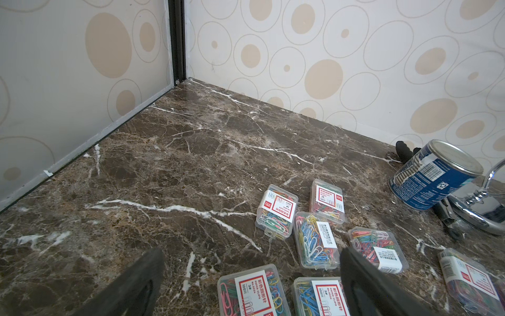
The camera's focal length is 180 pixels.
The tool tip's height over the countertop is fourteen centimetres.
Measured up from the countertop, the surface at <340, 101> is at five centimetres.
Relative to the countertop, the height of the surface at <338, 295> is two centimetres.
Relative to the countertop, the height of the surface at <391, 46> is twenty-one centimetres.
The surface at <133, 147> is zero centimetres above the countertop.
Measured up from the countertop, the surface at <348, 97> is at seven centimetres.
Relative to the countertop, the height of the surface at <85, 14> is fifteen centimetres.
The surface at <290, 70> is nine centimetres above the countertop.
